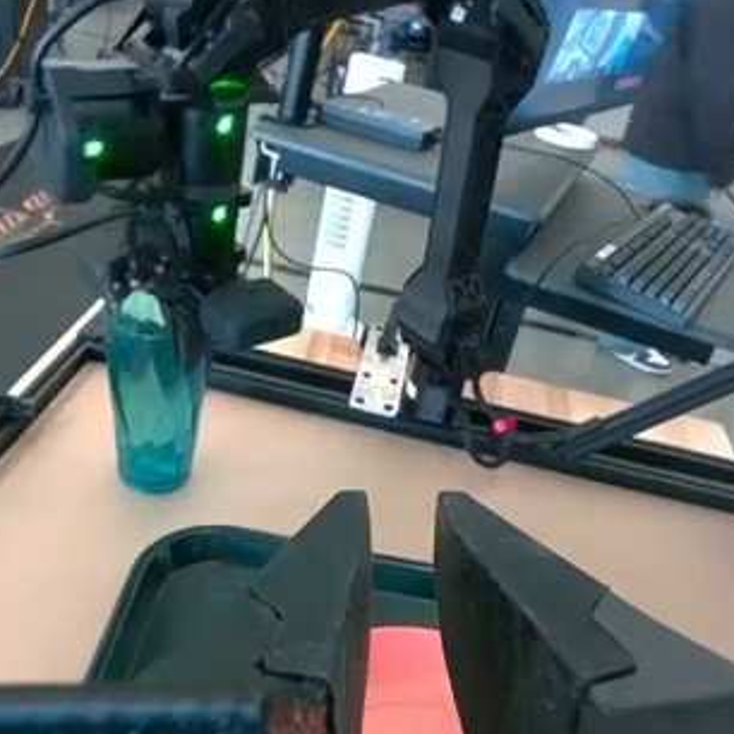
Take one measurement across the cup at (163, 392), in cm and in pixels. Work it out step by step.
Actual size ≈ 7.5 cm
Edge pixels: (111, 392), (202, 392)
Size in the image = 202 − 111 = 91 px
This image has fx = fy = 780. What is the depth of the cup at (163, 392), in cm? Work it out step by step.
Distance = focal length × actual size / size in the image = 780 × 7.5 / 91 = 64.3 cm
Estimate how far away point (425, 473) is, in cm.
84.3
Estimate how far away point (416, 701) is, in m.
0.523
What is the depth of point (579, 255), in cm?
136.9
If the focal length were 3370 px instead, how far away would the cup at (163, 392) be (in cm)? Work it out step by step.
Distance = focal length × actual size / size in the image = 3370 × 7.5 / 91 = 277.7 cm
